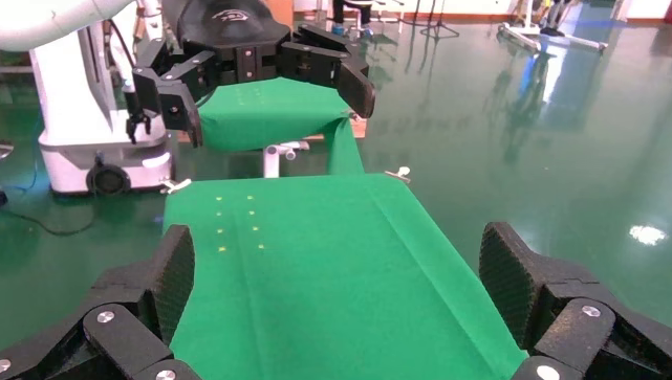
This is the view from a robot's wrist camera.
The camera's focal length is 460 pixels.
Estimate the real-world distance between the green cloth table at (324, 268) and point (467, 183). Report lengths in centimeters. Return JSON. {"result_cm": 200.1}
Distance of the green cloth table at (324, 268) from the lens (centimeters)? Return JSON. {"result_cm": 88.6}
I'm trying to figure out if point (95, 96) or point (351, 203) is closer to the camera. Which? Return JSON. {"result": "point (351, 203)"}
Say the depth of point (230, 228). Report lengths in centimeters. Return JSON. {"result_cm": 99.6}
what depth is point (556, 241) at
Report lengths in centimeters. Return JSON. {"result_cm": 227.7}
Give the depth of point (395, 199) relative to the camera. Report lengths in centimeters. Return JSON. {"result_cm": 110.9}
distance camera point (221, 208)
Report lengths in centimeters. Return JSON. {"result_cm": 106.5}
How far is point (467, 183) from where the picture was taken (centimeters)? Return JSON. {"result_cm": 271.8}
